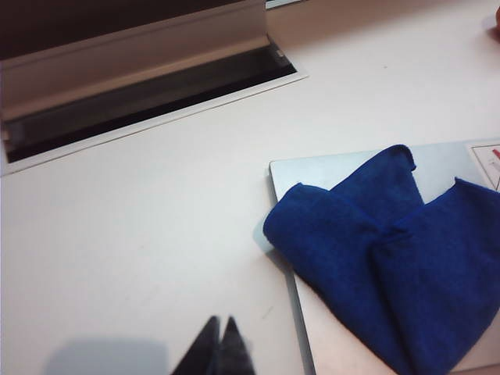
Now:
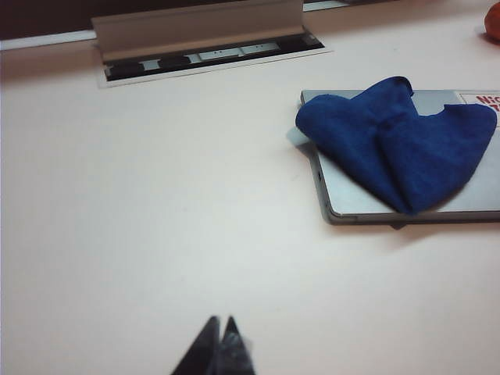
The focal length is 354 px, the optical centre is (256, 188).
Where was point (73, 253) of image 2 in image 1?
out of view
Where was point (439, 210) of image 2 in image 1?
[455, 367]
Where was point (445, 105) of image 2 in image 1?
[457, 179]
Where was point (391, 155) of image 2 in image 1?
[393, 299]
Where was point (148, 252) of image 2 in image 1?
out of view
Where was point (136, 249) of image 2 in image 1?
out of view
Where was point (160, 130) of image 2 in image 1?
[83, 246]
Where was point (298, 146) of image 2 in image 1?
[269, 253]
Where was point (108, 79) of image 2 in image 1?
[9, 158]
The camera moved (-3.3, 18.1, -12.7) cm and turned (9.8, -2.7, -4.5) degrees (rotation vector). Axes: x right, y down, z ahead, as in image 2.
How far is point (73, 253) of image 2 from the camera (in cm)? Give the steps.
Same point in image 1: out of view, so can't triangulate
Depth by eye: about 34.7 cm
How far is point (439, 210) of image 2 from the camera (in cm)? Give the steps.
Same point in image 1: (455, 367)
Lens distortion: small
With the camera's turn undone = (455, 367) rotated by (-9.8, 2.7, 4.5) degrees = (483, 477)
Parallax in y = 477 - 210 = 267 px
Pixels from centre = 477 - 188 = 289 px
Depth = (focal length * move down - pixels from centre * move ahead) / parallax = (354 * 18.1 - 289 * (-12.7)) / 267 = (6407.4 - (-3670.3)) / 267 = 10077.7 / 267 = 37.7 cm
